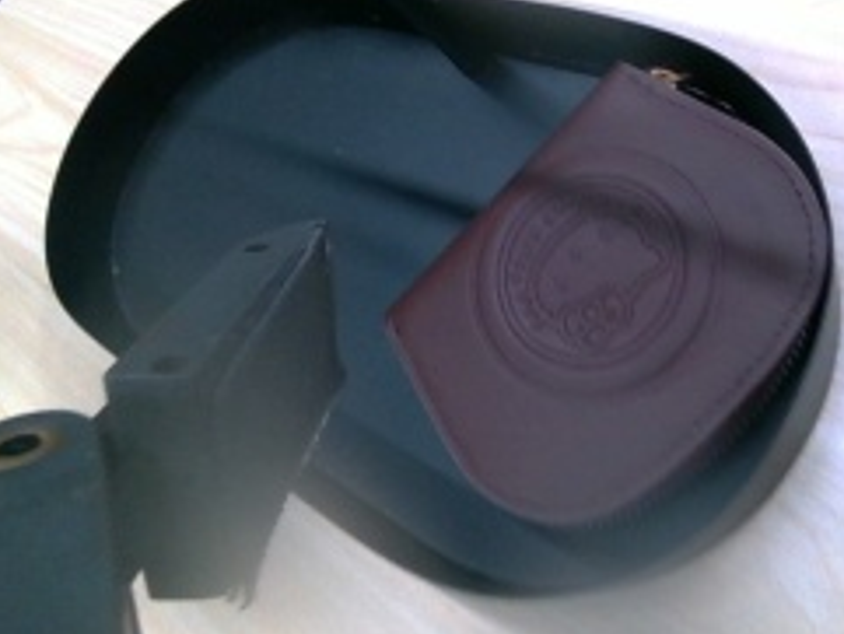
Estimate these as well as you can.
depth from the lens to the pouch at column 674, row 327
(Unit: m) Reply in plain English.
The depth of the pouch at column 674, row 327 is 0.172 meters.

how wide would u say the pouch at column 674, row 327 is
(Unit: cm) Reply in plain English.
From the image, the width of the pouch at column 674, row 327 is estimated at 10.6 centimeters.

